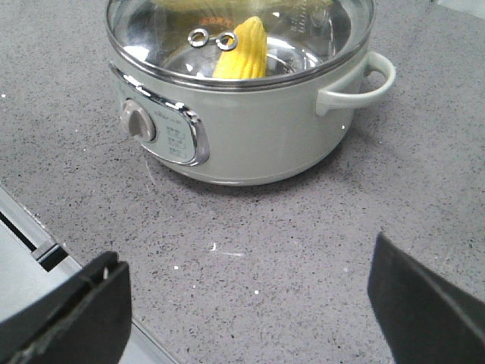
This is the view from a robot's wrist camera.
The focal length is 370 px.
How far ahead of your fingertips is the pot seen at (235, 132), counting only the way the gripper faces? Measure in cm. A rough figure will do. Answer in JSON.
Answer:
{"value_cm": 19}
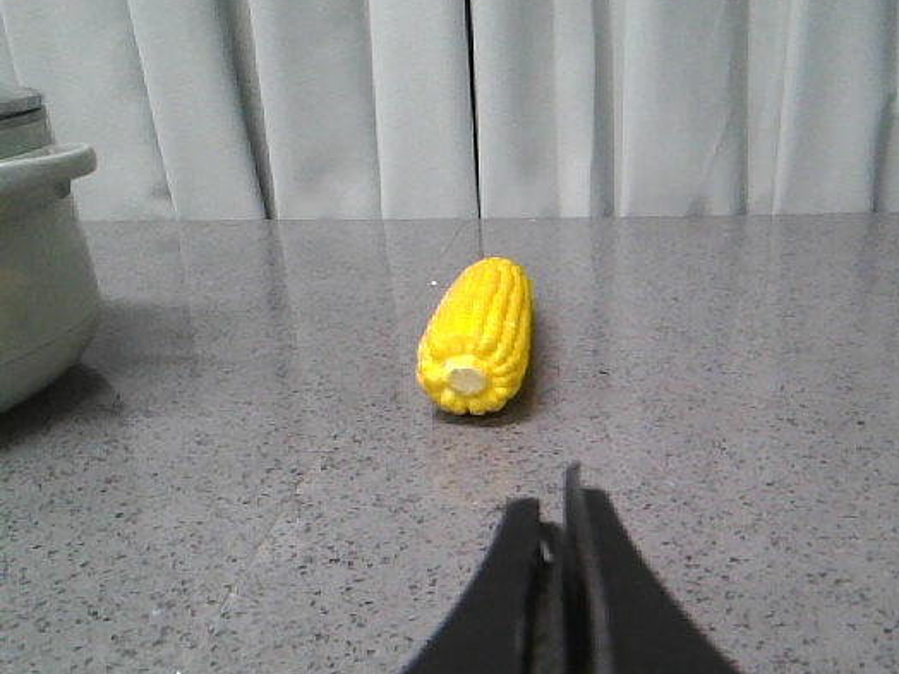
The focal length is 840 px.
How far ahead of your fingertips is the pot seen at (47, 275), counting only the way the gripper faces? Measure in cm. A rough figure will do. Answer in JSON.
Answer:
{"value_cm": 27}
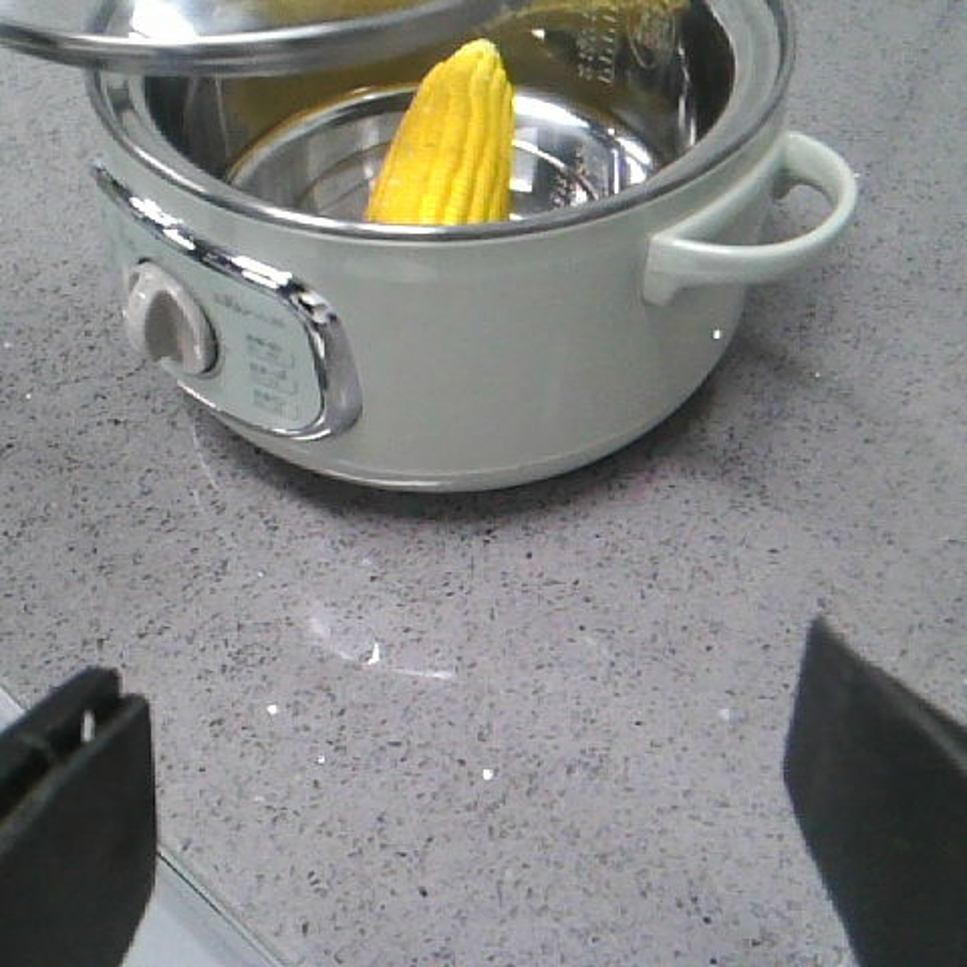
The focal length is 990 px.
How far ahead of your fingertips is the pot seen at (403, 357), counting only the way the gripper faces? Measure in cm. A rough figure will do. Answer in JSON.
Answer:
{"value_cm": 19}
